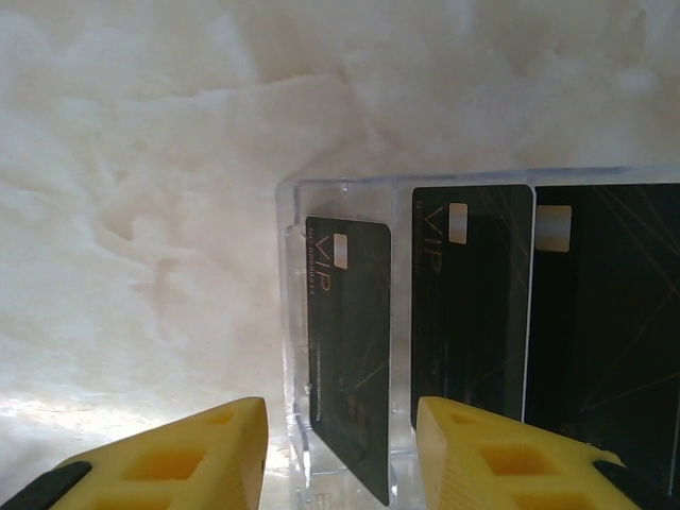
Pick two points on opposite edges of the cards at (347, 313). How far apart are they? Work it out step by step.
True size ~ 8.5 cm
Edge pixels: (347, 220), (347, 468)
Size in pixels = 468 - 220 = 248 px
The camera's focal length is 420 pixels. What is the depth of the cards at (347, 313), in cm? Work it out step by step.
Distance = focal length * true size / size in pixels = 420 * 8.5 / 248 = 14.4 cm
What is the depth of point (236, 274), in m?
0.159
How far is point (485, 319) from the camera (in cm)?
11.1
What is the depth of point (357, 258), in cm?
12.6
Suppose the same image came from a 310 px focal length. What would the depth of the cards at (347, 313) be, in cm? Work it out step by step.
Distance = focal length * true size / size in pixels = 310 * 8.5 / 248 = 10.6 cm
